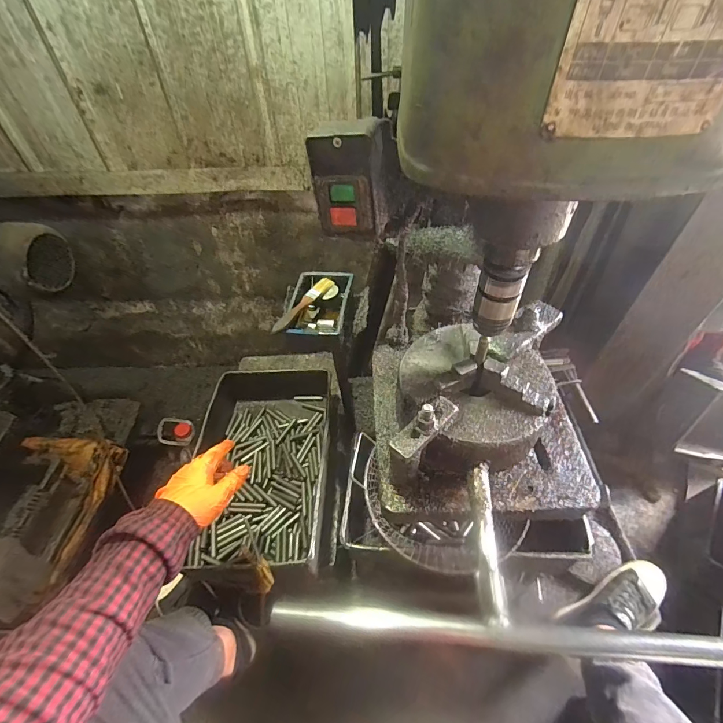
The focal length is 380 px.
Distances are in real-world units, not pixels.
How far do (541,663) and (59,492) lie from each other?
1328 millimetres

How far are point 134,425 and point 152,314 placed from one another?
0.588m

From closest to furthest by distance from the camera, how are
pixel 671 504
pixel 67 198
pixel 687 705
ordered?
pixel 687 705, pixel 67 198, pixel 671 504

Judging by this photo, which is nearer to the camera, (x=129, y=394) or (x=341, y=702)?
(x=341, y=702)

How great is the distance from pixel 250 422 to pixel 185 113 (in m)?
0.859

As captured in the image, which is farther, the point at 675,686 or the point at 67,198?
the point at 67,198

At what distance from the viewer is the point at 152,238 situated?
4.647 ft

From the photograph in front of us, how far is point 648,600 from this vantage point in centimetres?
77.9

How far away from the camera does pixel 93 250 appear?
1464 mm

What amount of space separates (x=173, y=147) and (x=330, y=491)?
1.071 metres

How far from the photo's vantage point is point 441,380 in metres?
0.466

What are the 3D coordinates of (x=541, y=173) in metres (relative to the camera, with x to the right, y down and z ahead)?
(0.100, -0.105, 0.214)

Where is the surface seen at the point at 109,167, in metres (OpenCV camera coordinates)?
(-0.763, -0.588, 1.165)

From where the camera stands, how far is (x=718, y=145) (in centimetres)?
20.9

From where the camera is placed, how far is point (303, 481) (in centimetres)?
86.4

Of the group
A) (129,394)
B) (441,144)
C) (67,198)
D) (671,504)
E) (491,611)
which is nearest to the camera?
(441,144)

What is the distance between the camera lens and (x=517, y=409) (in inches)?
18.14

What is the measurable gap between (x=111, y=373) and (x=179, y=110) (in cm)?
131.6

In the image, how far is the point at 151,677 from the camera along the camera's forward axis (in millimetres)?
447

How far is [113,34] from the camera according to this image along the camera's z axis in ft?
3.088

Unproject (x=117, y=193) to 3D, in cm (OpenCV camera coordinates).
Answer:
(-81.1, -55.9, 127.9)

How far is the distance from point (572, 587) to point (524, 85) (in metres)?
1.011

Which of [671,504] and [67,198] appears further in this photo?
[671,504]
